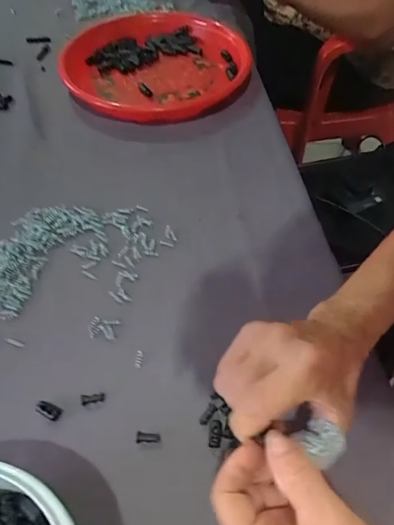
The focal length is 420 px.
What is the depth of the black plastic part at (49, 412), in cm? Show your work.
Opposite edges: (37, 403), (60, 417)
Real span ~ 2.1 cm
Span in pixels = sqrt((60 - 37)**2 + (417 - 403)**2) = 27 px
Depth = focal length * real span / span in pixels = 420 * 2.1 / 27 = 32.7 cm
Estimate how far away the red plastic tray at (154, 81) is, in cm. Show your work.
Opposite edges: (57, 64), (253, 64)
Real span ~ 27.0 cm
Span in pixels = 253 - 57 = 196 px
Depth = focal length * real span / span in pixels = 420 * 27.0 / 196 = 57.9 cm
